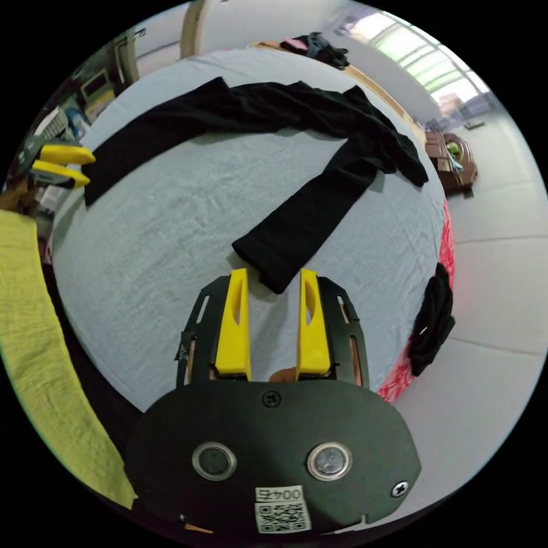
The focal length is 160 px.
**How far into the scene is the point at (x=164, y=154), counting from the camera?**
approximately 0.186 m

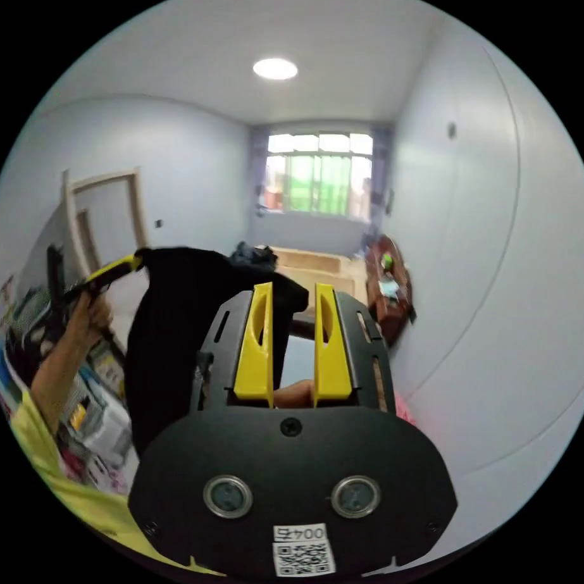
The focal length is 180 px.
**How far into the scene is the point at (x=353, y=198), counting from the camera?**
approximately 3.118 m

